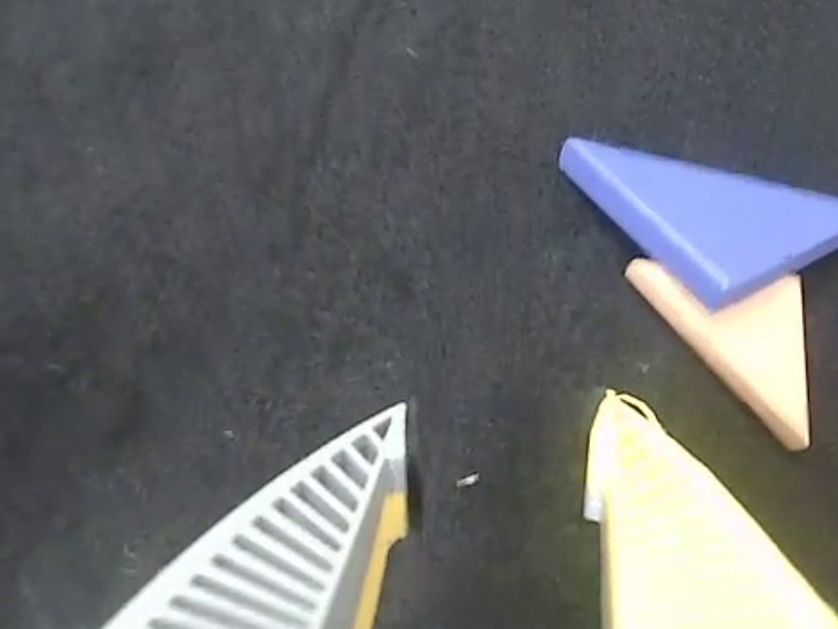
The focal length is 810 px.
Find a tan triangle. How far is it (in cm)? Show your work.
Pixel: (745, 352)
Opposite edges: (707, 366), (800, 277)
Size in pixels = √((800 − 707)² + (366 − 277)²) = 129 px
Real size ≈ 2.7 cm
Depth = focal length × real size ÷ size in pixels = 810 × 2.7 ÷ 129 = 17.0 cm
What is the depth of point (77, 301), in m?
0.16
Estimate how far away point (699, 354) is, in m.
0.17
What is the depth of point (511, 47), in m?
0.18
